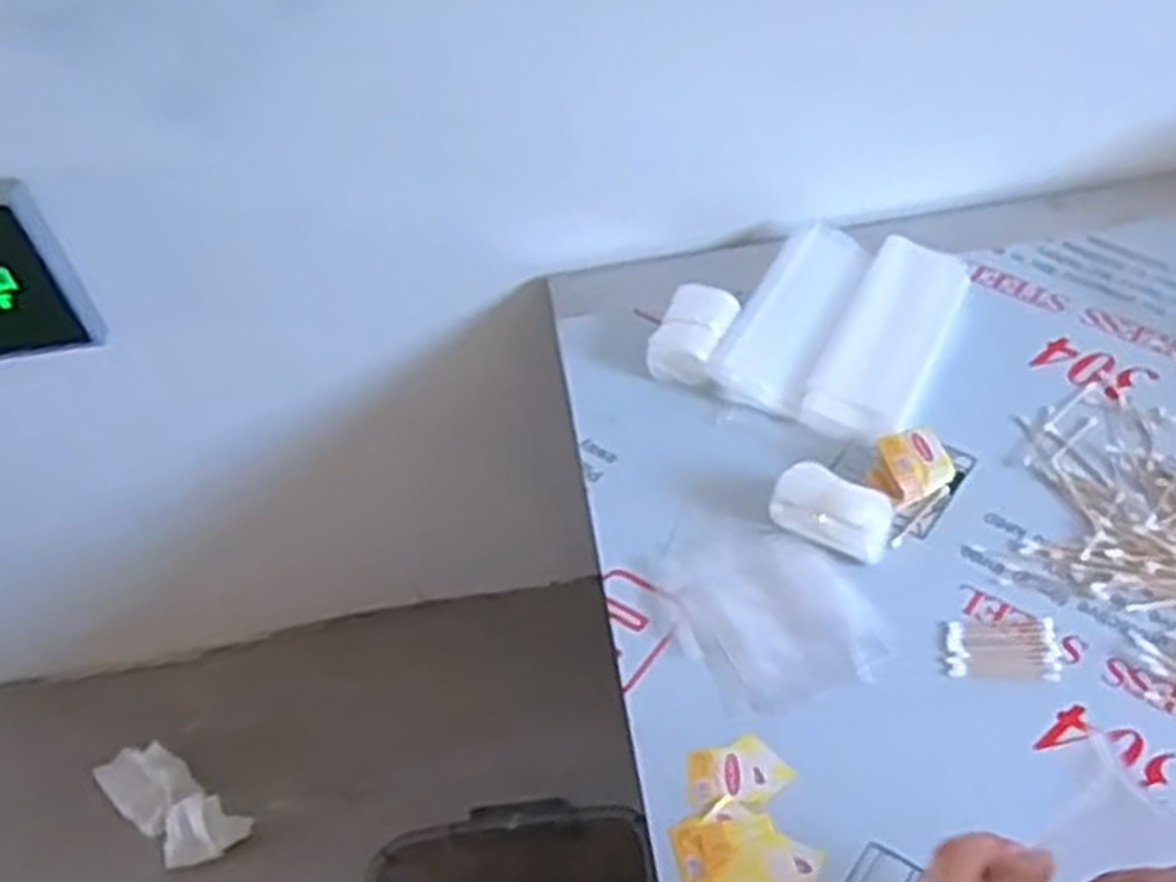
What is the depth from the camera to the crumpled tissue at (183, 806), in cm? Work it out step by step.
Edges: (123, 749), (220, 860)
Physical size across the view ≈ 15.4 cm
Apparent size = sqrt((220 - 123)^2 + (860 - 749)^2) = 147 px
Focal length ≈ 1160 px
Distance = focal length * physical size / apparent size = 1160 * 15.4 / 147 = 121.5 cm
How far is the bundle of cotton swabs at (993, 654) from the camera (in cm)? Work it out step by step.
Edges: (938, 653), (1063, 654)
Physical size across the view ≈ 8.5 cm
Apparent size = sqrt((1063 - 938)^2 + (654 - 653)^2) = 125 px
Distance = focal length * physical size / apparent size = 1160 * 8.5 / 125 = 78.9 cm
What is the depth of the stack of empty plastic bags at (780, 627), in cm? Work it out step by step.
Edges: (686, 533), (839, 687)
Physical size across the view ≈ 15.3 cm
Apparent size = sqrt((839 - 686)^2 + (687 - 533)^2) = 217 px
Distance = focal length * physical size / apparent size = 1160 * 15.3 / 217 = 81.8 cm
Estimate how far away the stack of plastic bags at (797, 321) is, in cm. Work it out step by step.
Edges: (829, 227), (743, 406)
Physical size across the view ≈ 16.1 cm
Apparent size = sqrt((829 - 743)^2 + (406 - 227)^2) = 199 px
Distance = focal length * physical size / apparent size = 1160 * 16.1 / 199 = 93.8 cm
